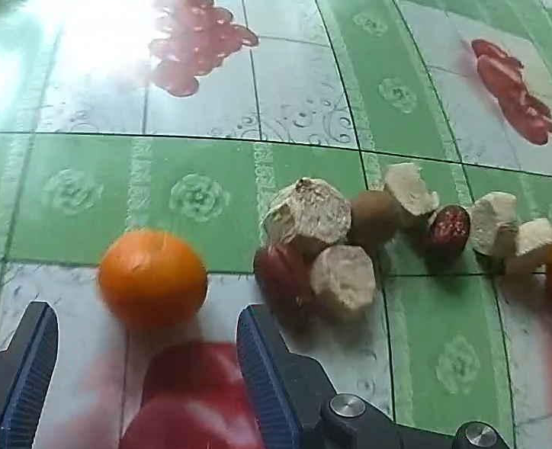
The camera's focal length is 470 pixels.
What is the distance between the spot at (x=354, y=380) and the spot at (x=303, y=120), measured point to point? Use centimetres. 11.4
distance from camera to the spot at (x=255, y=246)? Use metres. 0.175
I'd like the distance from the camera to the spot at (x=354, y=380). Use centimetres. 16.2
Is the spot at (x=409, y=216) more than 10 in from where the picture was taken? No.
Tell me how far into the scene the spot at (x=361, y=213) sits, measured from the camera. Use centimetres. 17.2
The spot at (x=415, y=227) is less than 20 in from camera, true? Yes.
